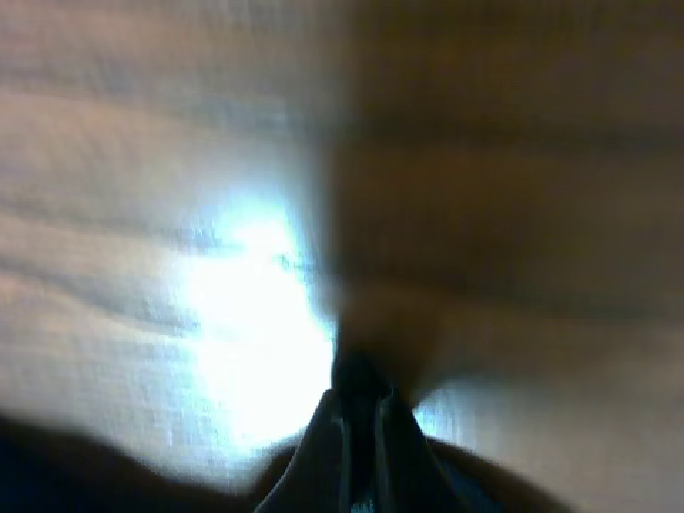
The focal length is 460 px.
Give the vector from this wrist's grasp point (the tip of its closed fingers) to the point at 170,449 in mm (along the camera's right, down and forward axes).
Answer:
(-45, 12, 18)

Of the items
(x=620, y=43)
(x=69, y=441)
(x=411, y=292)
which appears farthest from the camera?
(x=69, y=441)

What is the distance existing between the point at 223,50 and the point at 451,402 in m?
0.079

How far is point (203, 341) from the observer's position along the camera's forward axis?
0.099 m

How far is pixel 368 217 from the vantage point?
0.081m

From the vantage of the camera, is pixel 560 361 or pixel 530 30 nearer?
pixel 530 30

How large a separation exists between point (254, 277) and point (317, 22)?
47 millimetres

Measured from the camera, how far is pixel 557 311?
0.084 m

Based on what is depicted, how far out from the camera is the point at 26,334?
0.106 m

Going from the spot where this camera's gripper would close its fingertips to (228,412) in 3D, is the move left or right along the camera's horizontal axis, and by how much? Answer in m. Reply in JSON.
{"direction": "left", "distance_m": 0.029}

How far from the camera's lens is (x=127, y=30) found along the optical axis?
0.076m

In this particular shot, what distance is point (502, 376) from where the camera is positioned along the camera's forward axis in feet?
0.299

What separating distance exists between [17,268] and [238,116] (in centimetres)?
6.1

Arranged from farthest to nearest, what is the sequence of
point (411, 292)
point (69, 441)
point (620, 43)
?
point (69, 441), point (411, 292), point (620, 43)

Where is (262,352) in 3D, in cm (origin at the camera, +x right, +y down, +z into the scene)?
(-1.6, 2.0, 9.8)

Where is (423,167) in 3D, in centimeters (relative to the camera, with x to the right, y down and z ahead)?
(1.4, -1.5, 7.7)

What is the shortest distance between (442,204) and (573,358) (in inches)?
1.59

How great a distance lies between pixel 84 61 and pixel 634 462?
0.430 feet

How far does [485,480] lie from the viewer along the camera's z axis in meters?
0.103

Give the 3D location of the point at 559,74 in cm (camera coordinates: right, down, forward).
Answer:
(3.3, -2.8, 6.8)

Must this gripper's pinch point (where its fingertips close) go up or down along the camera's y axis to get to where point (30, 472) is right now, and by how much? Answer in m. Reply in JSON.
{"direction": "down", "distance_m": 0.020}

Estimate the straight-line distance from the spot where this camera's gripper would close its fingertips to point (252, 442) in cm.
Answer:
2.9

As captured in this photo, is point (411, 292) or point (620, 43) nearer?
point (620, 43)

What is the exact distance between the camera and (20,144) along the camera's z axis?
0.286 feet

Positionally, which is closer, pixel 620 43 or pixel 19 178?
pixel 620 43

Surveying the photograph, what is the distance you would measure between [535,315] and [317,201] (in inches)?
1.79

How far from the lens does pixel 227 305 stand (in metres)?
0.094
